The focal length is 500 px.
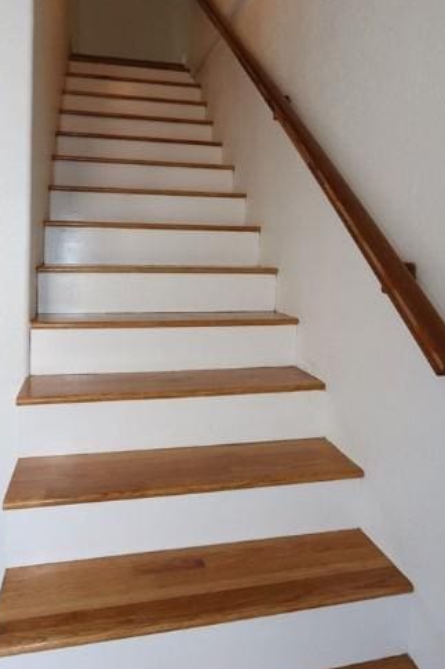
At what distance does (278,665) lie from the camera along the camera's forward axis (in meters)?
1.26

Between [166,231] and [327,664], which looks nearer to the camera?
[327,664]

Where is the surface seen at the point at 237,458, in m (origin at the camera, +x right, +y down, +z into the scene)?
(0.04, 0.36, 1.54)

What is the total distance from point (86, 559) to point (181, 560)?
0.24 meters

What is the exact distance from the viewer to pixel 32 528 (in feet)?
4.20

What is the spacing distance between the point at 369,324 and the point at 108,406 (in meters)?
0.79

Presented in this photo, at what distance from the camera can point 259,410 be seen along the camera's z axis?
1649 mm

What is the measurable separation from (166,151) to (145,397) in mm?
1781

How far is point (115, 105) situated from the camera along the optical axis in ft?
9.96

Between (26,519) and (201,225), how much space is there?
4.83 feet

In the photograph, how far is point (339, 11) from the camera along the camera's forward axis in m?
1.53

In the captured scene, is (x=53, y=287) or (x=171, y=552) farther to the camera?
(x=53, y=287)

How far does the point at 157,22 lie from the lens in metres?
4.74

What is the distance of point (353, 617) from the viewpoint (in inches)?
50.3

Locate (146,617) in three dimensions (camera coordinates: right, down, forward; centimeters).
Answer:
(-17, 61, 116)

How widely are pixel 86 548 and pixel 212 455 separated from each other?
16.7 inches

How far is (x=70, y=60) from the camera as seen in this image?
11.4ft

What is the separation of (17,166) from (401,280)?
3.91 ft

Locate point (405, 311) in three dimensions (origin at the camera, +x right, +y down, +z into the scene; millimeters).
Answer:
(394, -55, 1087)

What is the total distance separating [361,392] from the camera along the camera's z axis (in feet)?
4.83

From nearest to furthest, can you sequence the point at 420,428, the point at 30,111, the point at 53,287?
the point at 420,428 < the point at 30,111 < the point at 53,287

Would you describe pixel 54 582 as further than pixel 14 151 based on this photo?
No

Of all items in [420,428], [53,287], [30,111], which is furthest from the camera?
[53,287]
